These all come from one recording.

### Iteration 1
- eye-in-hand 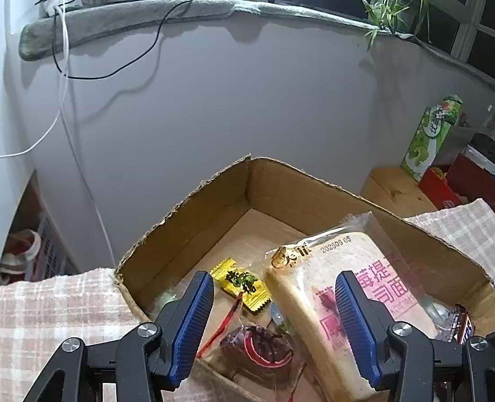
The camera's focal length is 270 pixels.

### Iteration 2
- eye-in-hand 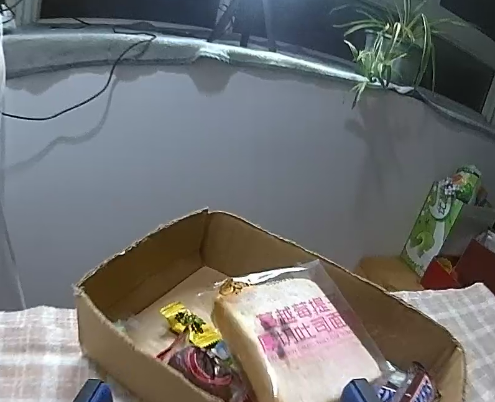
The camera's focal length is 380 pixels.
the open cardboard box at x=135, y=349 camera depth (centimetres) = 19.5
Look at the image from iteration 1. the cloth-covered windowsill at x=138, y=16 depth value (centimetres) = 38.2
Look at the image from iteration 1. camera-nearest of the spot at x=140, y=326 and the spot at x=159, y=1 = spot at x=140, y=326
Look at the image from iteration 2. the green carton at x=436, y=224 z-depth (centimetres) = 91.5
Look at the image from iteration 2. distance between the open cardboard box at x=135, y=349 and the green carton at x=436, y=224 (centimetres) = 91.0
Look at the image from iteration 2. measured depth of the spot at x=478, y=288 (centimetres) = 46.5
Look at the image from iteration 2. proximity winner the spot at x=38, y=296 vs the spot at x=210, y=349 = spot at x=210, y=349
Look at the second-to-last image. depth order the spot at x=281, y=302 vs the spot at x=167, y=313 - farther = spot at x=281, y=302
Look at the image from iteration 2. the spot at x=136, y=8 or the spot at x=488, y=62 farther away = spot at x=488, y=62
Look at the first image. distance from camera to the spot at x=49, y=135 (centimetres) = 47.1
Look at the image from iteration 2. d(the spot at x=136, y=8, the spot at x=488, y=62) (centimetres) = 176.5
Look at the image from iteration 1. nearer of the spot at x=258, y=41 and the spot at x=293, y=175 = spot at x=293, y=175
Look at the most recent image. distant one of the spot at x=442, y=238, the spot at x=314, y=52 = spot at x=314, y=52
